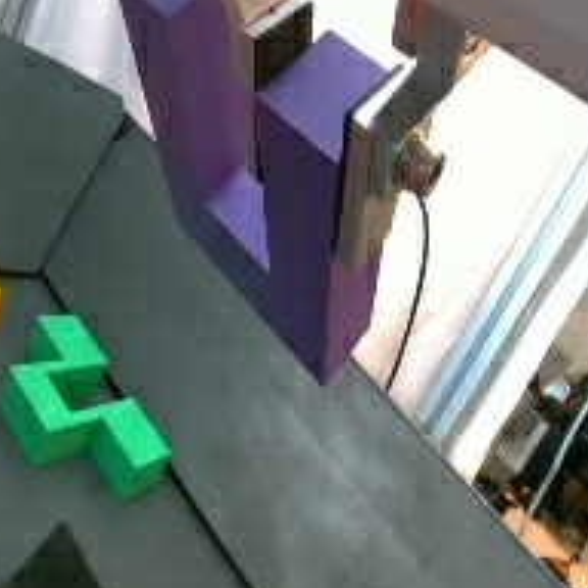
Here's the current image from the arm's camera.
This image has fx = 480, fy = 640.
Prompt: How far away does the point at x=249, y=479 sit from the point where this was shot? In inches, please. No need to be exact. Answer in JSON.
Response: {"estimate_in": 18}

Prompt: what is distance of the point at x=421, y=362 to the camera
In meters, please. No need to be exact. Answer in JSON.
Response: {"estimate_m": 0.57}

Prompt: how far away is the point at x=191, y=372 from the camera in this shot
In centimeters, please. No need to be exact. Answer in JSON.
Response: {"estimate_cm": 51}

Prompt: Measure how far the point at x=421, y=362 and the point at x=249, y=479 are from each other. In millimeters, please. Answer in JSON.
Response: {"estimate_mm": 235}

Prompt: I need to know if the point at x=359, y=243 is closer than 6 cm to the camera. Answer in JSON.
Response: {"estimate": false}

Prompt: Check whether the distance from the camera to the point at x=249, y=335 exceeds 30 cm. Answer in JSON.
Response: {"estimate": true}

